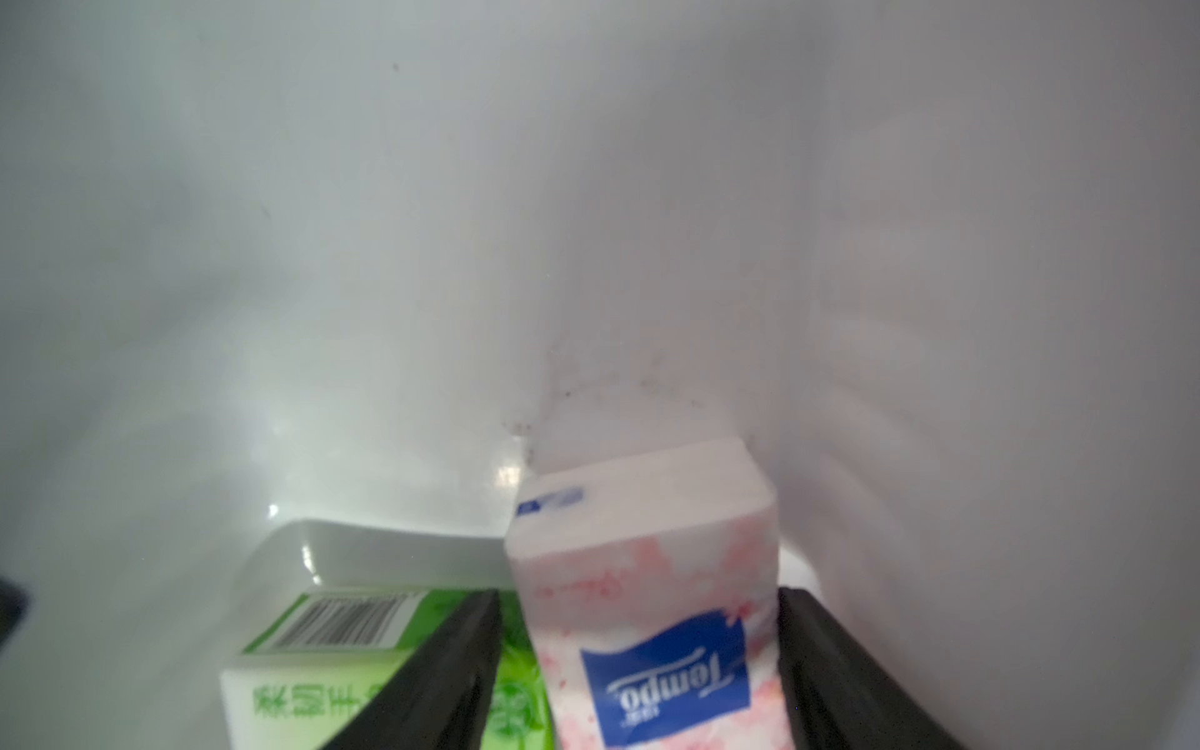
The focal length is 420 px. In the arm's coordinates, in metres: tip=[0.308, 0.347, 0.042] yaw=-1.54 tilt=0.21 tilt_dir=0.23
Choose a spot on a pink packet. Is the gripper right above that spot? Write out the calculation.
Pink packet: at (662, 674)
Spot straight below the gripper: (632, 620)
Error right in the image ≈ 0.006 m
Error up in the image ≈ -0.003 m
Image right, in the arm's axes = (cos(yaw), sin(yaw)) = (cos(-1.54), sin(-1.54)) = (0.031, -1.000)
Image up, in the arm's axes = (-sin(yaw), cos(yaw)) = (1.000, 0.031)
Move = error right · image right + error up · image up = 0.006 · (0.031, -1.000) + (-0.003) · (1.000, 0.031) = (-0.003, -0.006) m
Goal = tip + move = (0.308, 0.347) + (-0.003, -0.006) = (0.305, 0.341) m
Length of the move = √((-0.003)² + (-0.006)²) = 0.007 m
Lined up (within 0.02 m)? 0.007 < 0.02, so yes
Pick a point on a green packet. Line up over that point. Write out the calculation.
Green packet: at (325, 650)
Spot straight below the gripper: (632, 620)
Error right in the image ≈ -0.067 m
Error up in the image ≈ -0.005 m
Image right, in the arm's axes = (cos(yaw), sin(yaw)) = (cos(-1.54), sin(-1.54)) = (0.031, -1.000)
Image up, in the arm's axes = (-sin(yaw), cos(yaw)) = (1.000, 0.031)
Move = error right · image right + error up · image up = -0.067 · (0.031, -1.000) + (-0.005) · (1.000, 0.031) = (-0.007, 0.067) m
Goal = tip + move = (0.308, 0.347) + (-0.007, 0.067) = (0.301, 0.414) m
Length of the move = √((-0.007)² + 0.067²) = 0.067 m
Already lined up (within 0.02 m)? 0.067 ≥ 0.02, so no
